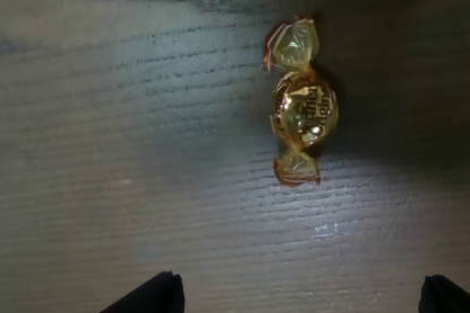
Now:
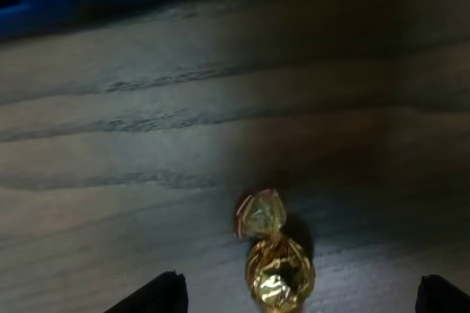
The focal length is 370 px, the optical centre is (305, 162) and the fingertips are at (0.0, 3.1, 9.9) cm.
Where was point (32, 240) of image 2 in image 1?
[60, 52]
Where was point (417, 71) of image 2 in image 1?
out of view
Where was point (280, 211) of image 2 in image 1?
[313, 40]
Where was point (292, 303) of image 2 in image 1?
[313, 134]
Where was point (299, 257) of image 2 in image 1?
[326, 89]
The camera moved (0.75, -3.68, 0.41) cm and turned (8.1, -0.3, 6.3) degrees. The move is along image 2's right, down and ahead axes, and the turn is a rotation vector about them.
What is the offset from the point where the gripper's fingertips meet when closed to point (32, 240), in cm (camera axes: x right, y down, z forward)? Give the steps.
In image 1: (60, 52)
Lens distortion: small
Without the rotation = (60, 52) rotated by (-8.1, 0.3, -6.3) degrees = (62, 133)
Disparity in y = 133 − 240 = -107 px
Pixels from centre = 133 − 162 = -29 px
Depth = (focal length × move down − pixels from centre × move ahead) / disparity = (370 × (-3.68) − (-29) × 0.41) / (-107) = (-1361.6 − (-11.89)) / (-107) = -1349.71 / (-107) = 12.6 cm
Right of the camera = (x − centre x) × depth / focal length = (32 − 305) × 12.6 / 370 = -9.3 cm
Down from the camera = (y − centre y) × depth / focal length = (240 − 162) × 12.6 / 370 = 2.7 cm
Offset = (right, down, depth) − fingertips = (-9.3, 2.7, 12.6) − (0.0, 3.1, 9.9) = (-9.3, -0.4, 2.7) cm
Between the fingers? no
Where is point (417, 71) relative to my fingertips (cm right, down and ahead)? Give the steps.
In image 1: out of view, so can't triangulate
Depth ≈ 11.2 cm
Right of the camera = (x − centre x) × depth / focal length = (417 − 305) × 11.2 / 370 = 3.4 cm
Down from the camera = (y − centre y) × depth / focal length = (71 − 162) × 11.2 / 370 = -2.8 cm
Offset = (right, down, depth) − fingertips = (3.4, -2.8, 11.2) − (0.0, 3.1, 9.9) = (3.4, -5.9, 1.3) cm
Between the fingers? no
